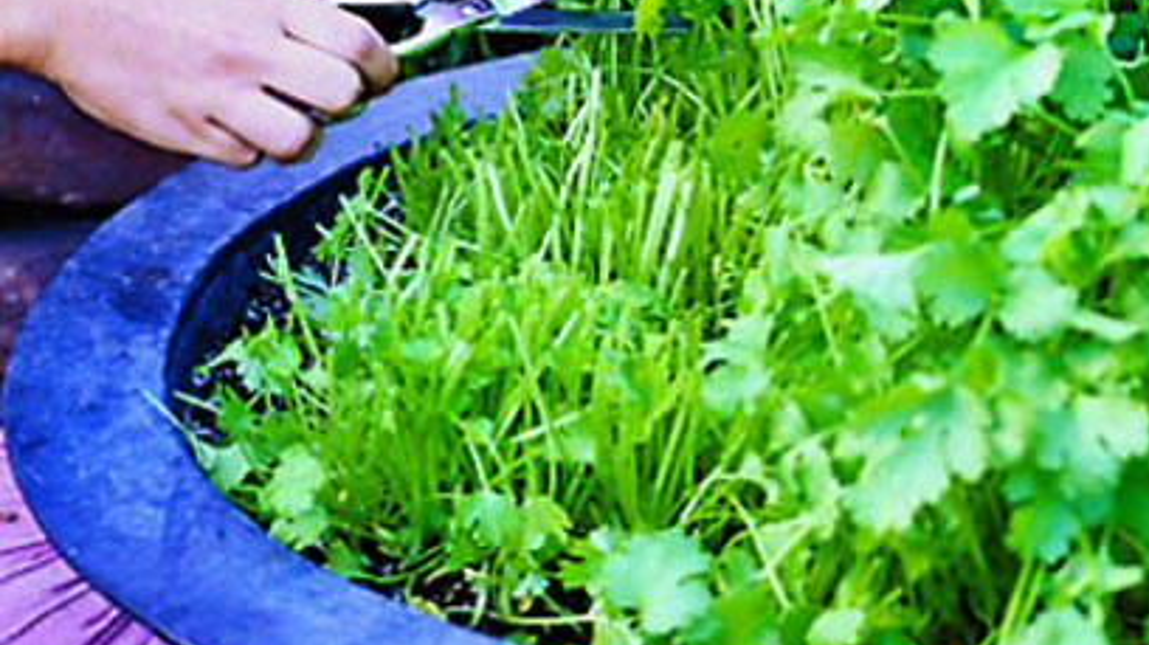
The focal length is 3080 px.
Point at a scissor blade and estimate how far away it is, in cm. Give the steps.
Pixel: (575, 23)
Edges: (485, 23), (688, 26)
Apparent size = √((688 - 485)² + (26 - 23)²) = 203 px
Actual size ≈ 7.7 cm
Depth = focal length · actual size / apparent size = 3080 · 7.7 / 203 = 116.8 cm
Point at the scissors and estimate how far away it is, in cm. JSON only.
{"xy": [477, 12], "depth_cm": 116.0}
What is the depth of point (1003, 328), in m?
0.886
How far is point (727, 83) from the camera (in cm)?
117.6
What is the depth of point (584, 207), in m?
1.155
